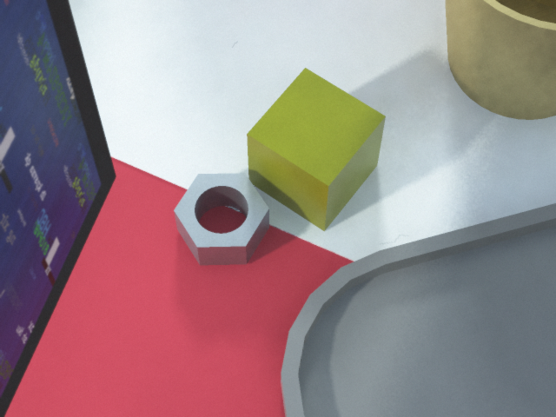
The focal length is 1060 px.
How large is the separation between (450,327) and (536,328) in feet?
0.107

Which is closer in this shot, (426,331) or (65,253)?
(65,253)

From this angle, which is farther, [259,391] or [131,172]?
[131,172]

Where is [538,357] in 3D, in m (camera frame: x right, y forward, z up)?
(0.098, 0.400, -0.056)

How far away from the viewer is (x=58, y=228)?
28.9 cm

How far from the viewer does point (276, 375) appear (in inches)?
15.79

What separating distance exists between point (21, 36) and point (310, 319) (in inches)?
7.76

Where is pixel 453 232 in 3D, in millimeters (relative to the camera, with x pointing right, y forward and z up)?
(69, 415, -9)

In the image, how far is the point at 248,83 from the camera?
461 millimetres

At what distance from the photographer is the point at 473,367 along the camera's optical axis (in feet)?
1.308

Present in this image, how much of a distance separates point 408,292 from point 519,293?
43 millimetres

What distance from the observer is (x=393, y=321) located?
1.335 ft

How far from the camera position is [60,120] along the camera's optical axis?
0.267 metres

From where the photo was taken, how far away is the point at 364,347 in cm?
40.2

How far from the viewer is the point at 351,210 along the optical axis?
1.419 ft

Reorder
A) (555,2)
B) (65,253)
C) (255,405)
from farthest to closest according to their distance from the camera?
(555,2), (255,405), (65,253)

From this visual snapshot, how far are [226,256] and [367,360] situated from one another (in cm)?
6.8

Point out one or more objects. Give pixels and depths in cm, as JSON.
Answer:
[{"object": "nut", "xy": [217, 195], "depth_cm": 42.5}]
